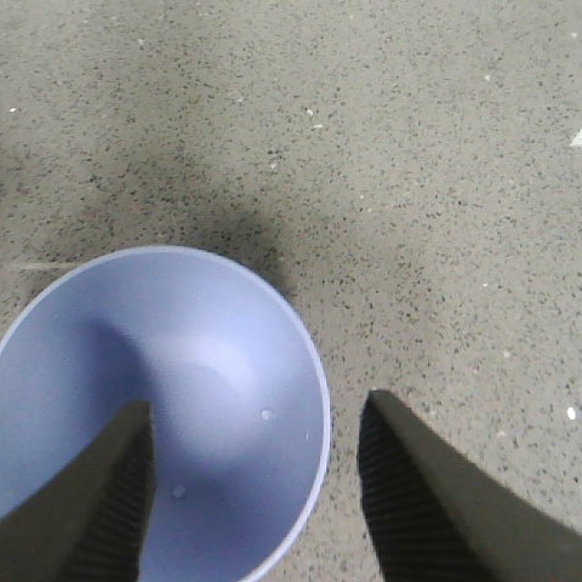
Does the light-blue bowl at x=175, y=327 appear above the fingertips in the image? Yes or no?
yes
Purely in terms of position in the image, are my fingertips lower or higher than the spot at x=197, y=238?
lower
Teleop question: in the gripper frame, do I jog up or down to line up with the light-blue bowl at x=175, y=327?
down
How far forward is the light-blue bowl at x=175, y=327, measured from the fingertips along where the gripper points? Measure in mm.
169
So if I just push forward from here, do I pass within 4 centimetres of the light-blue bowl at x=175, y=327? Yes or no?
no
